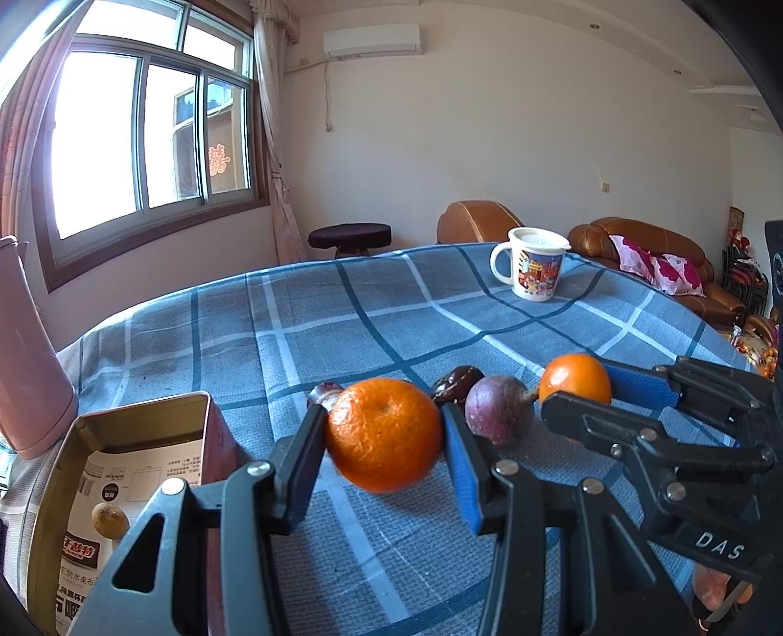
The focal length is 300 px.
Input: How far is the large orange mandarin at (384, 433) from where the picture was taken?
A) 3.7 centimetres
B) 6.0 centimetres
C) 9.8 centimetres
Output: C
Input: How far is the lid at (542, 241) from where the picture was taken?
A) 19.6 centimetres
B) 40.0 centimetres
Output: B
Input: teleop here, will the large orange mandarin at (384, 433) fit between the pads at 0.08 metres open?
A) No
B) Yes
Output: B
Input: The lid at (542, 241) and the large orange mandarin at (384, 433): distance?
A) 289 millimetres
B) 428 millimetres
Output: B
